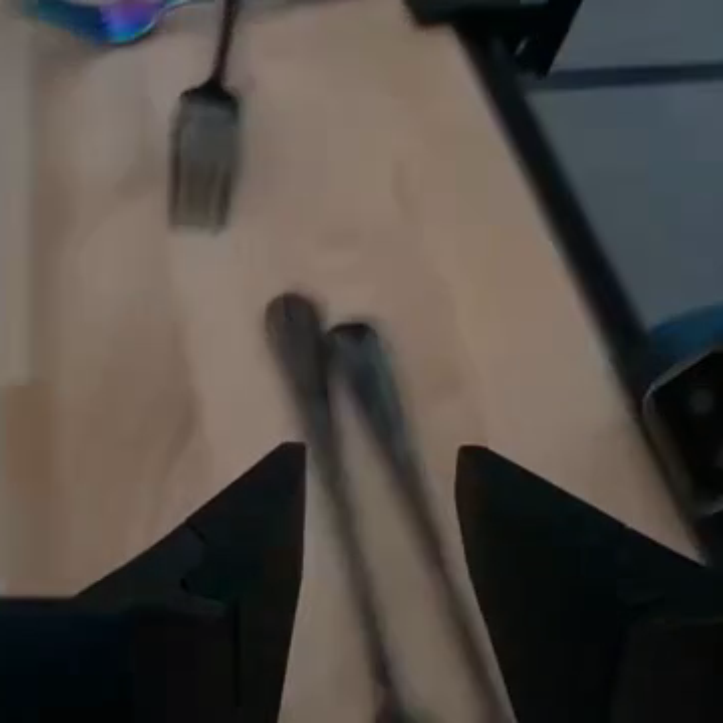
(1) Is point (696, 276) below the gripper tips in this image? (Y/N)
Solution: N.
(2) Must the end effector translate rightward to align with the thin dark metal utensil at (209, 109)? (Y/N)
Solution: N
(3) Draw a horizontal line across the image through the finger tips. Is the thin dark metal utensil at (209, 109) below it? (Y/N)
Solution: N.
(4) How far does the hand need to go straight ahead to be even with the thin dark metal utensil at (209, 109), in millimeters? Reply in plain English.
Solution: Looking down the gripper's axis, the fingertips are behind the thin dark metal utensil at (209, 109) by 192 millimeters.
